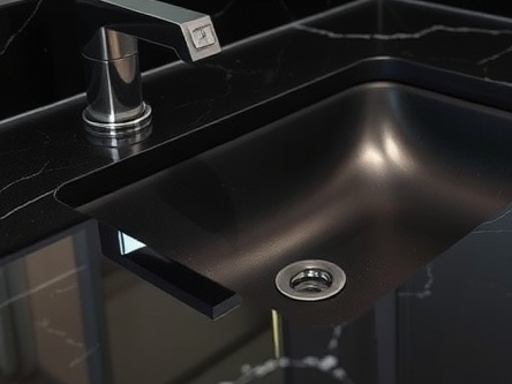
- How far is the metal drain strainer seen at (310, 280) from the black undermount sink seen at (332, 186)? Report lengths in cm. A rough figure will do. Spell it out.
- seventeen centimetres
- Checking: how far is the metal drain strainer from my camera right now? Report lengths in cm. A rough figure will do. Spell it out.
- one hundred seventeen centimetres
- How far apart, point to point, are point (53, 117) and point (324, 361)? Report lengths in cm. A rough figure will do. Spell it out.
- forty-two centimetres
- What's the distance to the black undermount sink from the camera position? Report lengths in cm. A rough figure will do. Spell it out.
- one hundred thirty-two centimetres
